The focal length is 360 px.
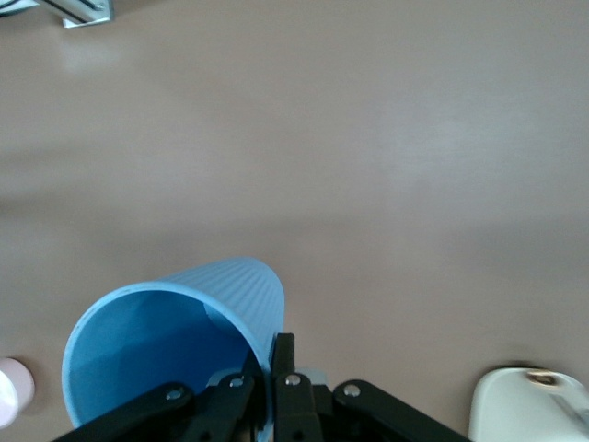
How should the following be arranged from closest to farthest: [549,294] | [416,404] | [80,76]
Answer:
[549,294], [416,404], [80,76]

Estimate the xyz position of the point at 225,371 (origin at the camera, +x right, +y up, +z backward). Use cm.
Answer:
(-2.8, -5.9, -14.1)

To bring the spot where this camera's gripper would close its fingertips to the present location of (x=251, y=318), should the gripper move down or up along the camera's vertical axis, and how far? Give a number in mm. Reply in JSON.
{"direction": "up", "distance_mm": 21}

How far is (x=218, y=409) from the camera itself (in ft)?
0.33

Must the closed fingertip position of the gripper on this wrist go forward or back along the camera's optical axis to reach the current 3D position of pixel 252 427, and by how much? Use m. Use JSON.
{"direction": "back", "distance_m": 0.046}

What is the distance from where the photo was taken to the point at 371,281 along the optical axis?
53.3cm

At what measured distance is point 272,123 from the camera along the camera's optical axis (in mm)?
532

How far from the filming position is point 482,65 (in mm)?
471

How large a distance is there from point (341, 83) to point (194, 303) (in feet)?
1.30

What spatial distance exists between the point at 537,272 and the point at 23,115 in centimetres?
85.3

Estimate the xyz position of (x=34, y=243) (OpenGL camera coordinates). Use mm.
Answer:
(-472, -38, -635)

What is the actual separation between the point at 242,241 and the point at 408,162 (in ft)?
0.90

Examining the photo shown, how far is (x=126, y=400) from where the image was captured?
161mm

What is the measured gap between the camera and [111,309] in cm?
15.5

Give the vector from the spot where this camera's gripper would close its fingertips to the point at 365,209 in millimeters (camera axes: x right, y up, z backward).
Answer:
(112, 79, -358)

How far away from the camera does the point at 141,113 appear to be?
56.9 cm

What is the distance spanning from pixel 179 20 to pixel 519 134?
0.52 meters

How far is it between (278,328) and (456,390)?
0.48 metres

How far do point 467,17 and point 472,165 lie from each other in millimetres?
194

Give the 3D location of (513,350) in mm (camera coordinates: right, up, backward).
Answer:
(310, -184, -506)

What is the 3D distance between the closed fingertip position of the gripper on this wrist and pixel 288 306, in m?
0.40

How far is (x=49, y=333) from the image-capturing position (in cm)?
65.4

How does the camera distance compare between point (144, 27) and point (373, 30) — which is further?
point (144, 27)

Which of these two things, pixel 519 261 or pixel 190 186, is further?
pixel 190 186

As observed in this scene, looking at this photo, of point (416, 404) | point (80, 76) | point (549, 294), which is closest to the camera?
point (549, 294)

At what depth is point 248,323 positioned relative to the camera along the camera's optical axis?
0.14 m
